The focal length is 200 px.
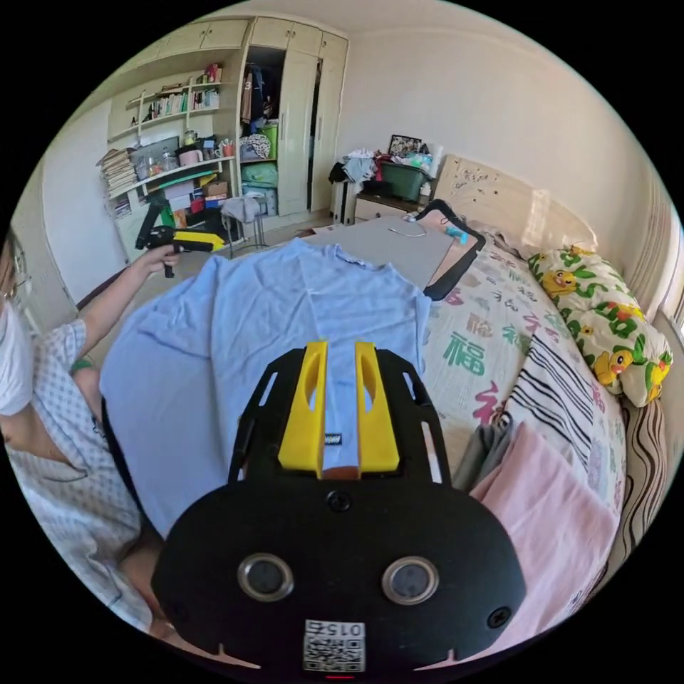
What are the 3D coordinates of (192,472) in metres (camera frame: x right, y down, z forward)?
(-0.196, 0.168, 0.193)

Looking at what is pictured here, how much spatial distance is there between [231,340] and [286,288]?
0.627 ft

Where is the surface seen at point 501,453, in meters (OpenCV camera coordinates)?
(0.220, 0.146, 0.197)

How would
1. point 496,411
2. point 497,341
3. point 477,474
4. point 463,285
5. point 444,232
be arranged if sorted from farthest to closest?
1. point 444,232
2. point 463,285
3. point 497,341
4. point 496,411
5. point 477,474

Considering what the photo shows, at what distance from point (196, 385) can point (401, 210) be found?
1.866 meters

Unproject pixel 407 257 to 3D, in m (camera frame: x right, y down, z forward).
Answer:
(0.254, -0.330, 0.692)

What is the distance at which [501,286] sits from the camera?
677 mm

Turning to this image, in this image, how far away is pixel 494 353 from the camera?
393 mm

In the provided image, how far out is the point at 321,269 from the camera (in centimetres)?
53.8

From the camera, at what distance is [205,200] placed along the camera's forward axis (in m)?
1.468

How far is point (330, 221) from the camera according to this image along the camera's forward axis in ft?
7.995

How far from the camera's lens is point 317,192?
220.3cm

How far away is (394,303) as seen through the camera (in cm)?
45.4

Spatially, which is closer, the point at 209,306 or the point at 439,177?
the point at 209,306

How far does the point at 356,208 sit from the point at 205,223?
175.2 cm

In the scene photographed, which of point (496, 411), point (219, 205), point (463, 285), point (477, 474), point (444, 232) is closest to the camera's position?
point (477, 474)

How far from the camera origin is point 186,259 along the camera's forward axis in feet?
5.463

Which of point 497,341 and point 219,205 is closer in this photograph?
point 497,341

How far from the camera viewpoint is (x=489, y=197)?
4.056 ft

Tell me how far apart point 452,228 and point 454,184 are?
91.4cm

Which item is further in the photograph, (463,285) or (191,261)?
(191,261)

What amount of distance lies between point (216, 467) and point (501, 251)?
71.47 inches

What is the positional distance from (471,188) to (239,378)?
7.566ft
